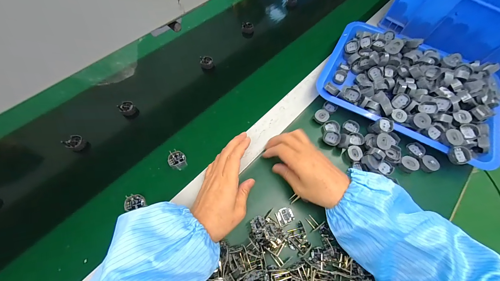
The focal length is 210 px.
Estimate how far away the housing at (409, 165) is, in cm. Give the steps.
Endpoints: (399, 164), (419, 164)
Actual size ≈ 3.5 cm
Size in pixels = 419 − 399 = 20 px
Distance = focal length × actual size / size in pixels = 210 × 3.5 / 20 = 36.8 cm
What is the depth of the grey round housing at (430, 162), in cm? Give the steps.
Endpoints: (420, 165), (440, 165)
Actual size ≈ 3.5 cm
Size in pixels = 440 − 420 = 20 px
Distance = focal length × actual size / size in pixels = 210 × 3.5 / 20 = 36.8 cm
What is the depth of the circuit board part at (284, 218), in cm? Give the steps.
Endpoints: (277, 220), (292, 212)
Actual size ≈ 2.7 cm
Size in pixels = √((292 − 277)² + (220 − 212)²) = 17 px
Distance = focal length × actual size / size in pixels = 210 × 2.7 / 17 = 33.4 cm
